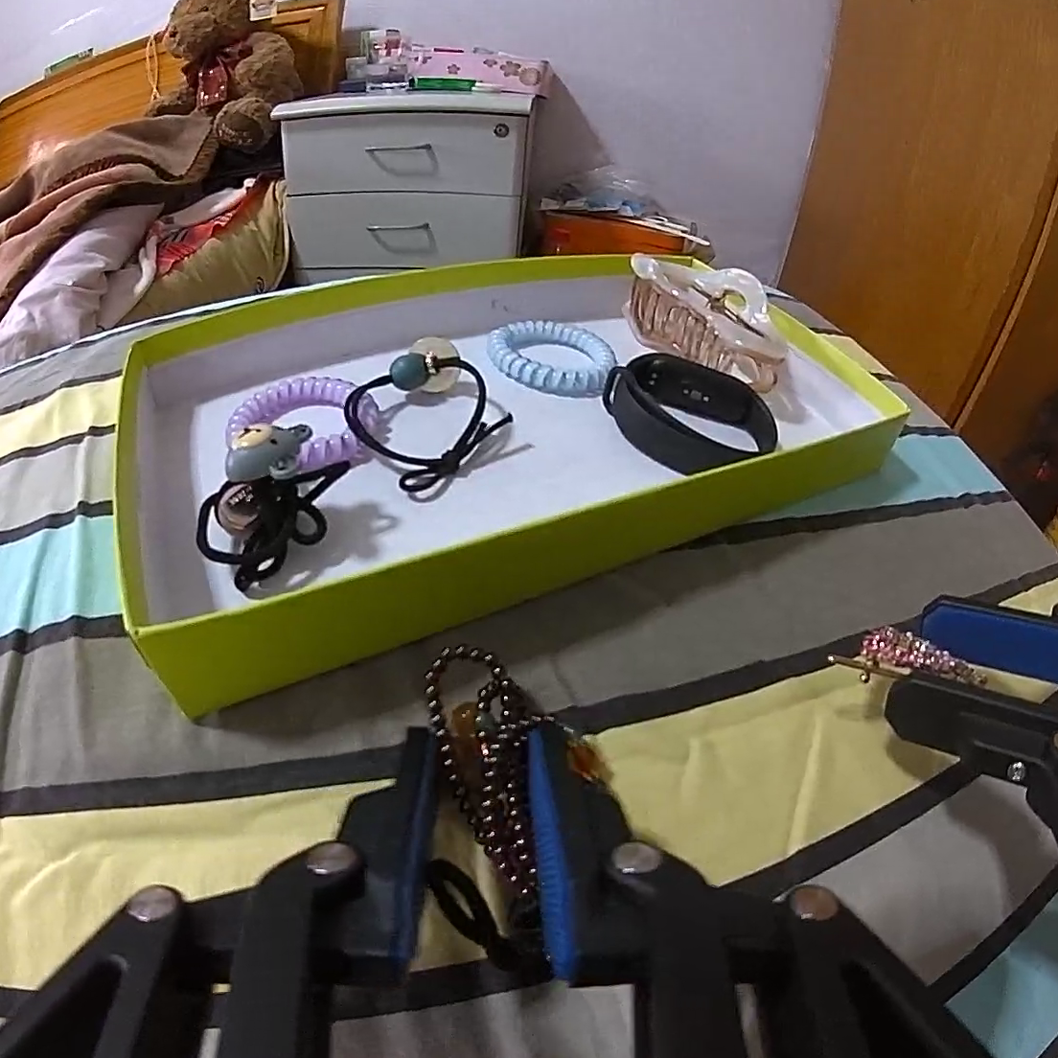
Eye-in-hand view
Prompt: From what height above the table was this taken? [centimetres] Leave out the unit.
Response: 12.3

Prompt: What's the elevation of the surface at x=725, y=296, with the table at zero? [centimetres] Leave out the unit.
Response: 3.1

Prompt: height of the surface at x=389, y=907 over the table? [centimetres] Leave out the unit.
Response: 3.8

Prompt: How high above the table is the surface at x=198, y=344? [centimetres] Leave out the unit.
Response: 2.3

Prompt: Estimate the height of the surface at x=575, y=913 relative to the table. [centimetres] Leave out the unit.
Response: 4.1

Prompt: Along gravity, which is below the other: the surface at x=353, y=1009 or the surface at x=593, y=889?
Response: surface at x=353, y=1009

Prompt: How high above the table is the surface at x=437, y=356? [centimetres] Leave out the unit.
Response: 1.7

